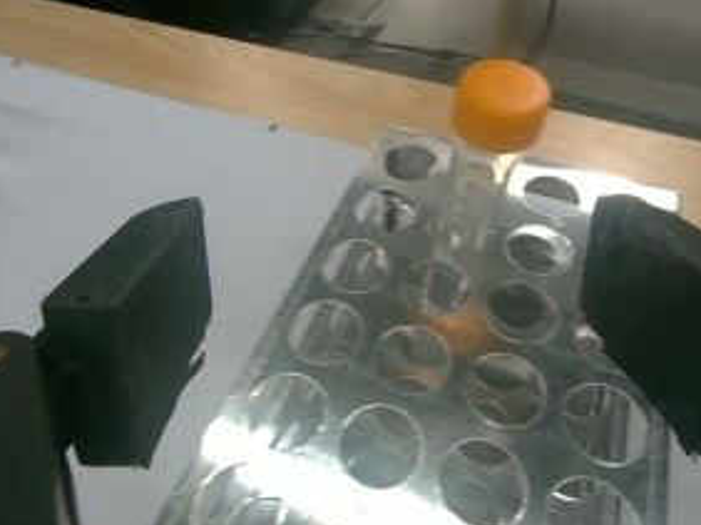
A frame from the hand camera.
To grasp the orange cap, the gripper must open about 1.9cm.
